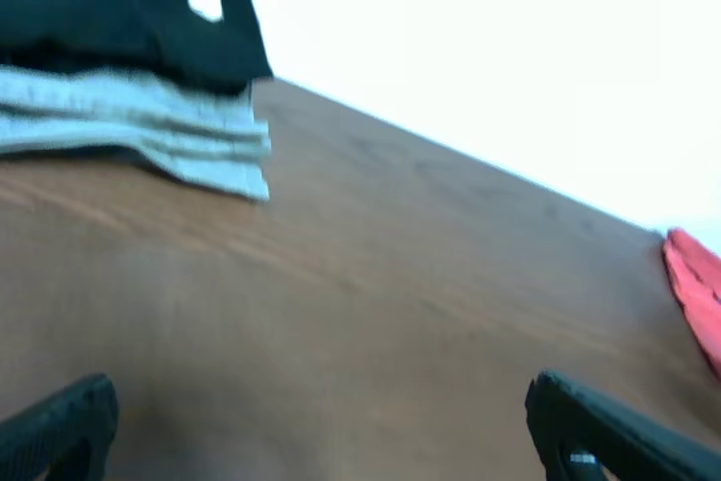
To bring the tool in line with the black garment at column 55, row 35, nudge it left.
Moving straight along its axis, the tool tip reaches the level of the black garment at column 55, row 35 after 22.4 cm.
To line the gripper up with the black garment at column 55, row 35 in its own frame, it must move 7.0 cm up.
